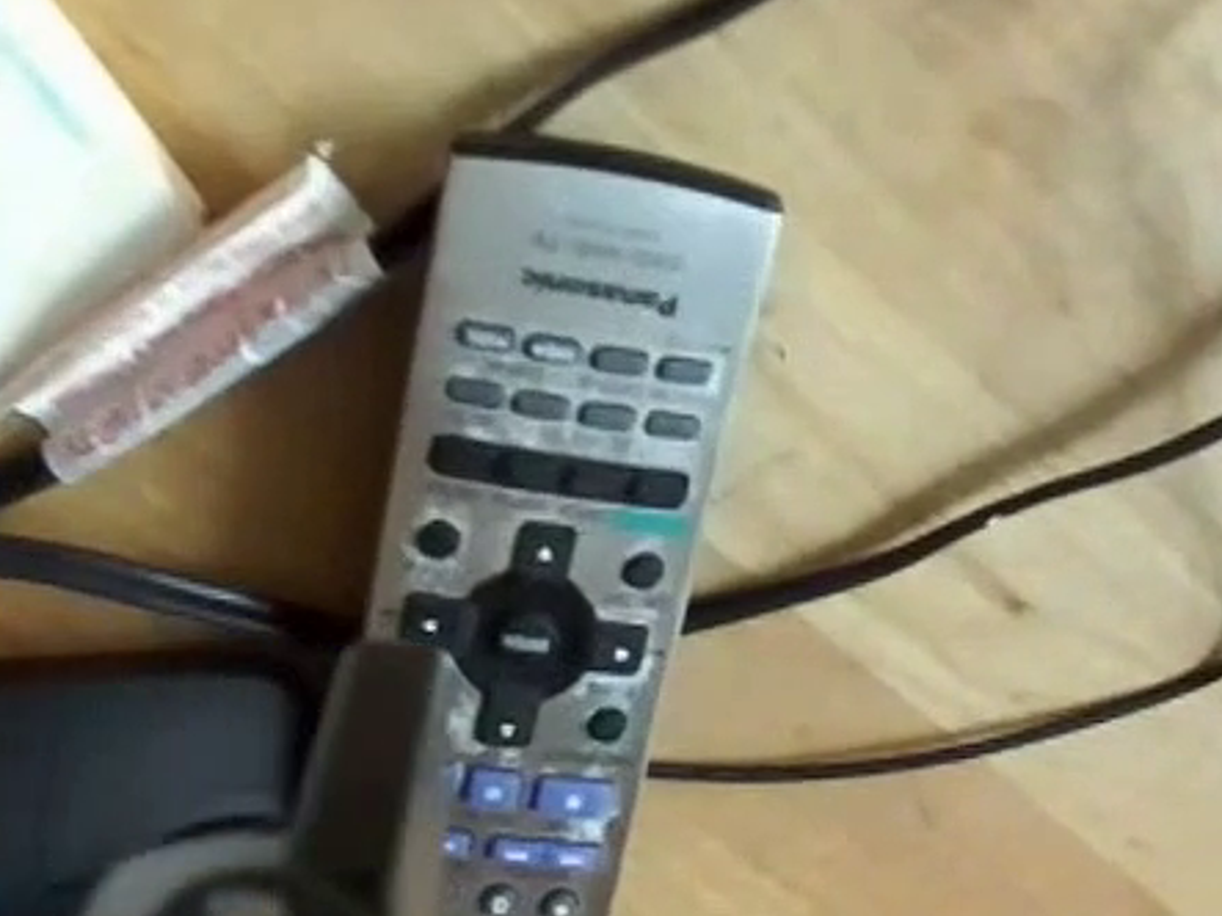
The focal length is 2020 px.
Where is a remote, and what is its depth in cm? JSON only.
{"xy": [599, 260], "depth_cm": 30.0}
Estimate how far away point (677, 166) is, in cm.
30.2
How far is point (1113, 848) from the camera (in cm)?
38.1
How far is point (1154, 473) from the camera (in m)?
0.355
